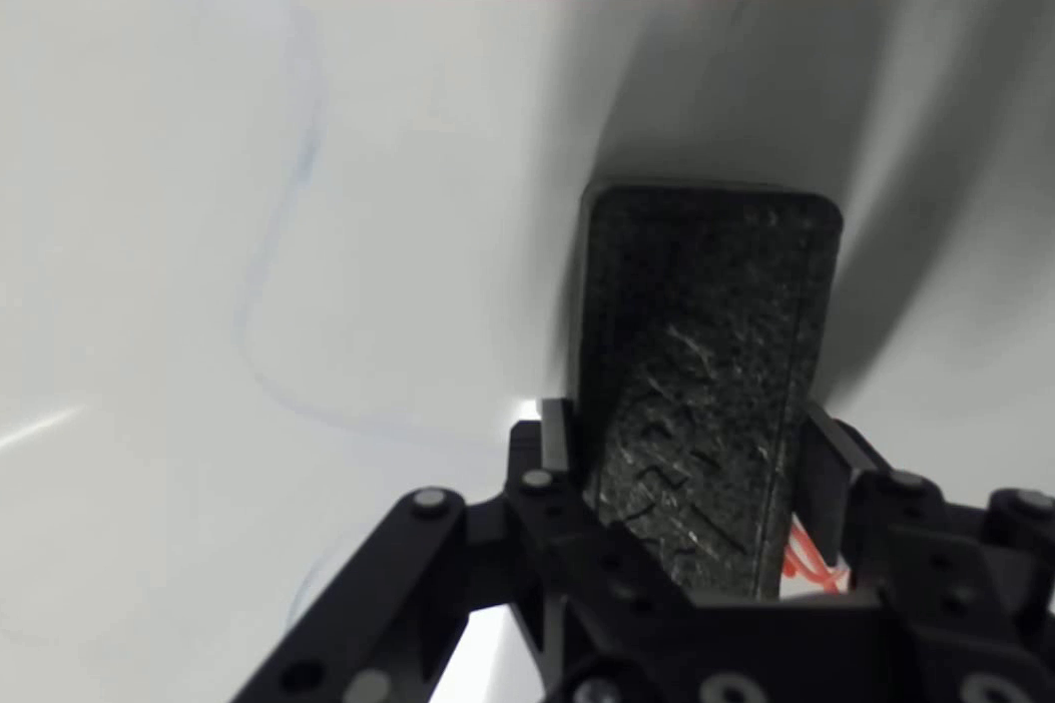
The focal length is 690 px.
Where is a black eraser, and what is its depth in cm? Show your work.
Position in the image: (706, 295)
Edges: (576, 374), (806, 400)
Size in the image = sqrt((806 - 576)**2 + (400 - 374)**2) = 231 px
True size ~ 4.9 cm
Depth = focal length * true size / size in the image = 690 * 4.9 / 231 = 14.6 cm
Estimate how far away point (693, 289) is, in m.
0.141
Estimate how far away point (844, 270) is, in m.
0.165
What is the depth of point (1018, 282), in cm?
16.0
